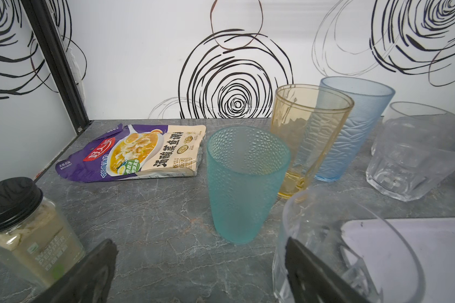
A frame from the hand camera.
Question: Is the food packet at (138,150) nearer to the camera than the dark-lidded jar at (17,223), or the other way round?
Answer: The dark-lidded jar is closer to the camera.

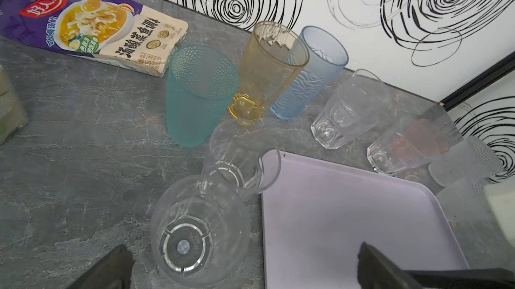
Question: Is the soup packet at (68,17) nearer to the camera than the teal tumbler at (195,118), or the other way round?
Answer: The teal tumbler is closer to the camera.

